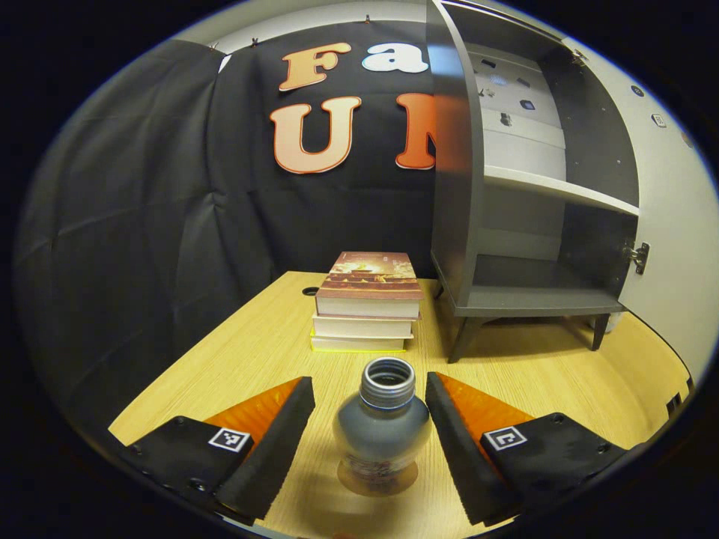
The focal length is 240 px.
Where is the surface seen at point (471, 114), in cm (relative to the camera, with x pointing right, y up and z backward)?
(13.0, 20.9, -20.4)

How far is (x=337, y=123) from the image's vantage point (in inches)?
24.67

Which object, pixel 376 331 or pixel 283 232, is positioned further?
pixel 283 232

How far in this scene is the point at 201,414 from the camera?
21.6 centimetres

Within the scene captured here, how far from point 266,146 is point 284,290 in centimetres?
58.1

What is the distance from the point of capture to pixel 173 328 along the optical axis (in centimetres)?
58.4

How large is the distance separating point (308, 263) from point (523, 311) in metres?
0.719

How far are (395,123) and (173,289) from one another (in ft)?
2.985

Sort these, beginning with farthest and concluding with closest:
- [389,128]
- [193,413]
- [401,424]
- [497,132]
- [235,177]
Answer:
[235,177], [389,128], [497,132], [193,413], [401,424]

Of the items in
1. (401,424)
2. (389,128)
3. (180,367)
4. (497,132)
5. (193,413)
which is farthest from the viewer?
(389,128)

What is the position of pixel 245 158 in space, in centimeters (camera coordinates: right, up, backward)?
(-43.2, 47.3, -73.8)

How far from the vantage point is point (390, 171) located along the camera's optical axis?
0.657 metres

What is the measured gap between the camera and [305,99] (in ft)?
1.993

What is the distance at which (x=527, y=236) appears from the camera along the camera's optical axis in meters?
0.455

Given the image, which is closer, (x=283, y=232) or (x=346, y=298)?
(x=346, y=298)

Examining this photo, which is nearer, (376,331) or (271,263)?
(376,331)

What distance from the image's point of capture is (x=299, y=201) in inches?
29.99

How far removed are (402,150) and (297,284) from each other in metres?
0.540

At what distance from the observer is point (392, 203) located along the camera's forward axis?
69.4 cm

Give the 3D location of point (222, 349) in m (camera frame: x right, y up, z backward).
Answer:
(-0.249, -0.164, -0.361)

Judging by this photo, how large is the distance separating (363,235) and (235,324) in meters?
0.487

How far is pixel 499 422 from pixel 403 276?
1.113 ft

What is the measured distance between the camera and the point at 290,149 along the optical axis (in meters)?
0.690
